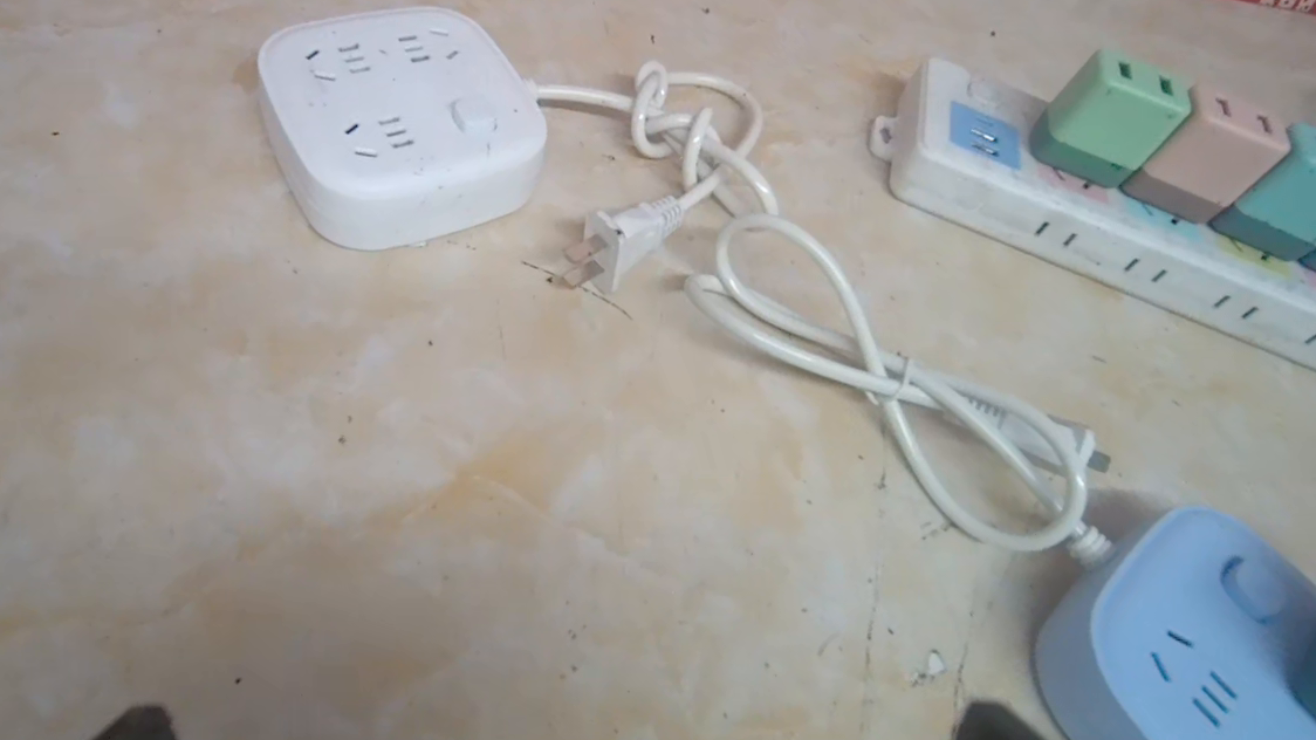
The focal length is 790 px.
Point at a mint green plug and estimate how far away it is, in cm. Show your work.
Location: (1119, 110)
Edges: (1070, 81), (1150, 155)
Size in pixels = sqrt((1150 - 1070)^2 + (155 - 81)^2) = 109 px
Real size: about 4.6 cm
Depth = focal length * real size / size in pixels = 790 * 4.6 / 109 = 33.3 cm
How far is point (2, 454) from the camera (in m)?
0.228
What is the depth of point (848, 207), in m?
0.367
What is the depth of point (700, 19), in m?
0.436
